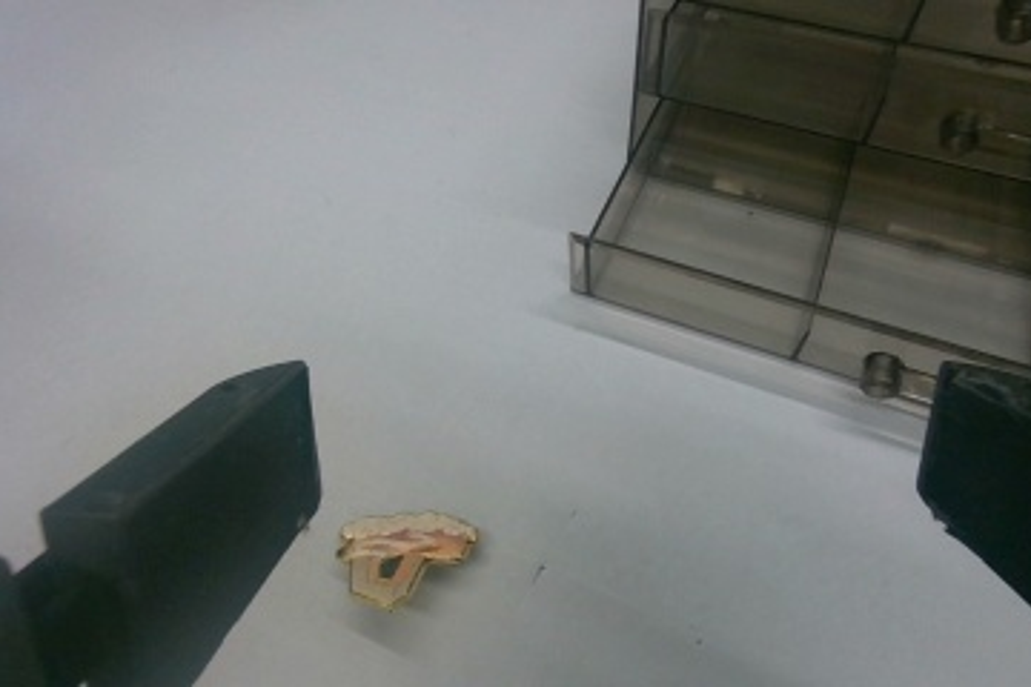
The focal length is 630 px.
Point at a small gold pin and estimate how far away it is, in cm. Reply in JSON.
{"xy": [390, 545], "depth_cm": 16.5}
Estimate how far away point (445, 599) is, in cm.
16.5
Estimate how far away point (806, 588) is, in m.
0.163
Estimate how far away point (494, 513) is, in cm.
17.8
